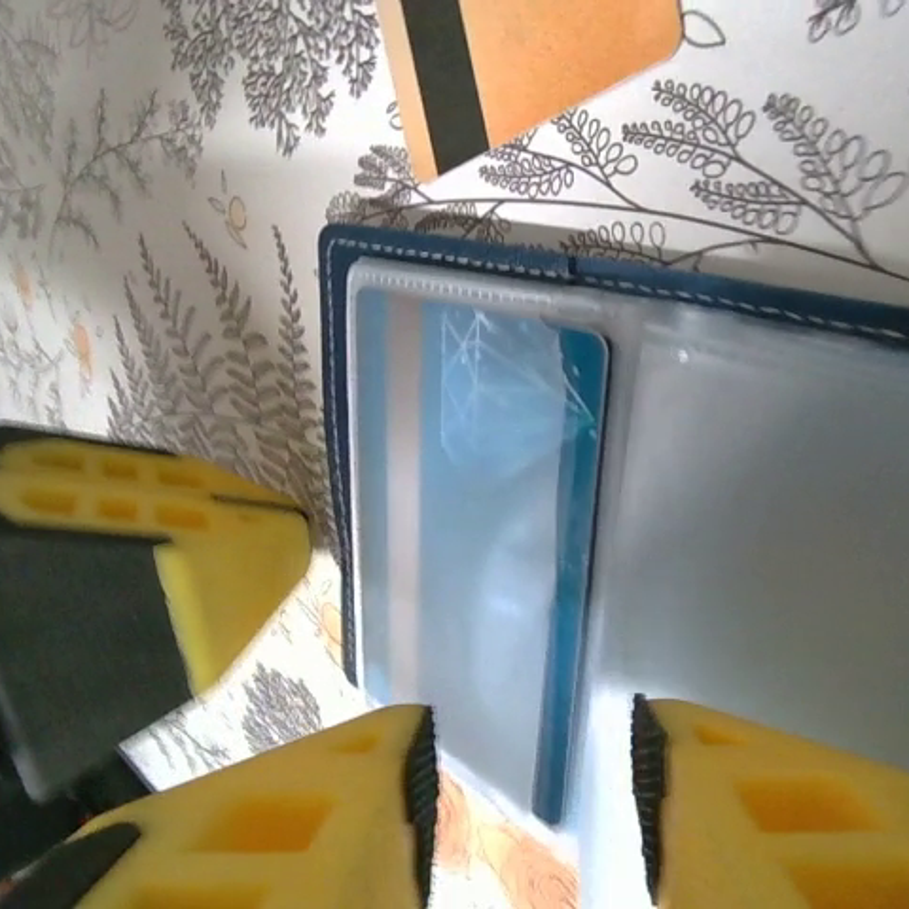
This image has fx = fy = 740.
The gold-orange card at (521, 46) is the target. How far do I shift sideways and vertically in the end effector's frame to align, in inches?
0.1 inches left, 3.2 inches up
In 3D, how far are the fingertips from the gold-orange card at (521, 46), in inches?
3.8 inches
